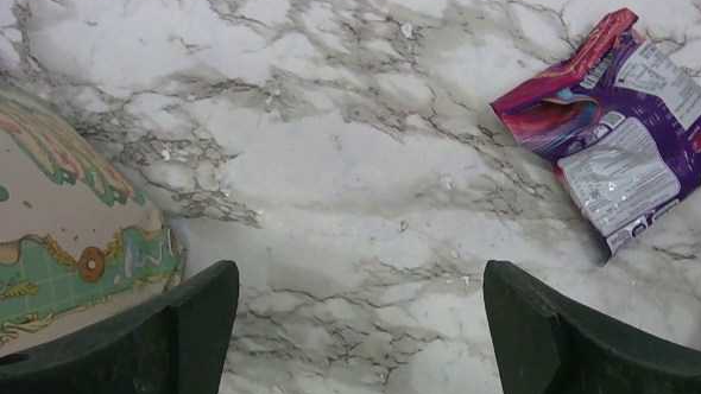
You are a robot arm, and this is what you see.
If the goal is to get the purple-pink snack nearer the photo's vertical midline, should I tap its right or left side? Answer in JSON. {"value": "right"}
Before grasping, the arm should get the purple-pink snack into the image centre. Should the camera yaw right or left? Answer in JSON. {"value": "right"}
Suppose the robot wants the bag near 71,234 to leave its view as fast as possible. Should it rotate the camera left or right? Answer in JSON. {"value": "right"}
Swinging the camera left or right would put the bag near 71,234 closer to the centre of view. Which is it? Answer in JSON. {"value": "left"}
